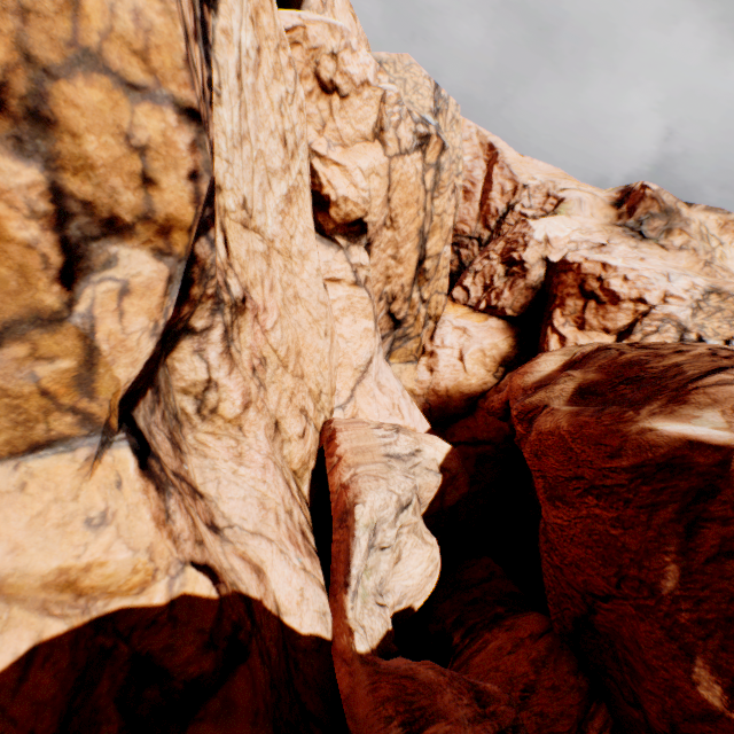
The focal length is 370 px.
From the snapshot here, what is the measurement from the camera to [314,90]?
17.9 m

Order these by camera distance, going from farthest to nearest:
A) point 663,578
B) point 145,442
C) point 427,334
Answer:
point 427,334, point 663,578, point 145,442

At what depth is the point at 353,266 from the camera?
21047mm

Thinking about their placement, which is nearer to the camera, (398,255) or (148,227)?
(148,227)

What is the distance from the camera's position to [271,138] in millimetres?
13398

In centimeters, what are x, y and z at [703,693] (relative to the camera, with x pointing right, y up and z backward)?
(745, -722, -812)

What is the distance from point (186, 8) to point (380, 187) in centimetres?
1637

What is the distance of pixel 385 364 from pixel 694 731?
17878 millimetres

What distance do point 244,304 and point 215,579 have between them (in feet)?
23.6

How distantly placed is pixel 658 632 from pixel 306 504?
10.9 metres

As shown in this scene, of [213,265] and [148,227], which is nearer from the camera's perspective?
[148,227]

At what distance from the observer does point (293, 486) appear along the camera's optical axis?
12789 mm

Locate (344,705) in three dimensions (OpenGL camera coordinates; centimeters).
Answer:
(-50, -763, -827)

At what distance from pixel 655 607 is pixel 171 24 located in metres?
15.1

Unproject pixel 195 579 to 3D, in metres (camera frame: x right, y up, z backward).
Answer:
(-3.24, -4.02, -6.94)

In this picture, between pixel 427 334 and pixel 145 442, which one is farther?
pixel 427 334

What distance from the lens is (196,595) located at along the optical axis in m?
6.86

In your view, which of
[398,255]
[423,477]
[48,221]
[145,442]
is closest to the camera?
[48,221]

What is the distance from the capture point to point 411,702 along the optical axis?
7.60 metres

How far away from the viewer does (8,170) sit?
4.26m

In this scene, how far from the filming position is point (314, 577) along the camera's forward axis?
10664 mm

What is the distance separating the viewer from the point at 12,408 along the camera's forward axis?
5531mm

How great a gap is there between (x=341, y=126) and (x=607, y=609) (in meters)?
23.1
